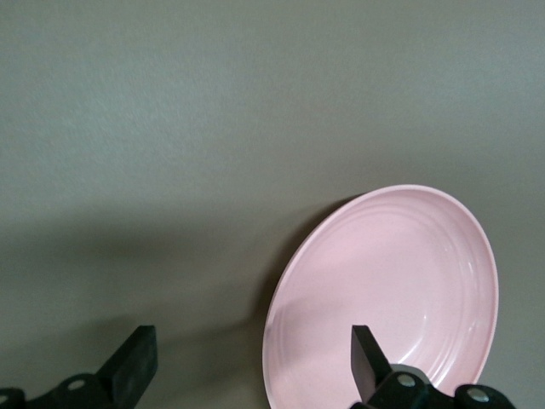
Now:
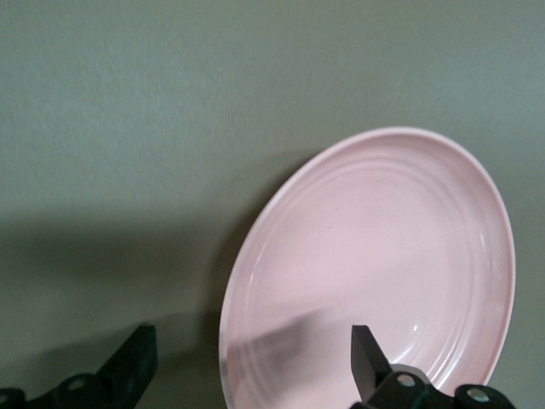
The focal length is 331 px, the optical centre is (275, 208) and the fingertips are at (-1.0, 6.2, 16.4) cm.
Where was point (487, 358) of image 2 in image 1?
[478, 357]
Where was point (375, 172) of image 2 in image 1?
[381, 215]
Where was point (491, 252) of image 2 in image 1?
[478, 277]
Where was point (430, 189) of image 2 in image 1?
[427, 226]
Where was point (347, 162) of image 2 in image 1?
[357, 211]
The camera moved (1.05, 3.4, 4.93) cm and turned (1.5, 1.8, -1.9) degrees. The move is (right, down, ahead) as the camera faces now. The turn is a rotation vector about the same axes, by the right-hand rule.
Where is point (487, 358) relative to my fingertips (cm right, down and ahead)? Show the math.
In image 1: (478, 357)
Lens distortion: small
With the camera's turn undone = (478, 357) rotated by (-1.5, -1.8, 1.9) degrees = (461, 371)
Shift in x = 461 - 487 = -26 px
Pixels from centre = 461 - 275 = 186 px
Depth = (focal length * move right - pixels from centre * move ahead) / shift = (331 * 1.05 - 186 * 4.93) / (-26) = (347.55 - 916.98) / (-26) = -569.43 / (-26) = 21.9 cm
Right of the camera: about 14.2 cm
Down from the camera: about 10.1 cm
Offset = (right, down, depth) - fingertips = (14.2, 10.1, 21.9) - (-1.0, 6.2, 16.4) = (15.2, 3.9, 5.5) cm
Would closing now pinch that exact spot? no
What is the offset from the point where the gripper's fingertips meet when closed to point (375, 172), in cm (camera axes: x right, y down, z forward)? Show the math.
In image 1: (381, 215)
Lens distortion: small
With the camera's turn undone = (381, 215) rotated by (-1.5, -1.8, 1.9) degrees = (369, 227)
Shift in y = 227 - 172 = 55 px
Pixels from centre = 227 - 208 = 19 px
Depth = (focal length * move down - pixels from centre * move ahead) / shift = (331 * 3.4 - 19 * 4.93) / 55 = (1125.4 - 93.67) / 55 = 1031.73 / 55 = 18.8 cm
Right of the camera = (x - centre x) * depth / focal length = (375 - 275) * 18.8 / 331 = 5.7 cm
Down from the camera = (y - centre y) * depth / focal length = (172 - 208) * 18.8 / 331 = -2.0 cm
Offset = (right, down, depth) - fingertips = (5.7, -2.0, 18.8) - (-1.0, 6.2, 16.4) = (6.7, -8.2, 2.4) cm
Would closing now pinch that exact spot? no
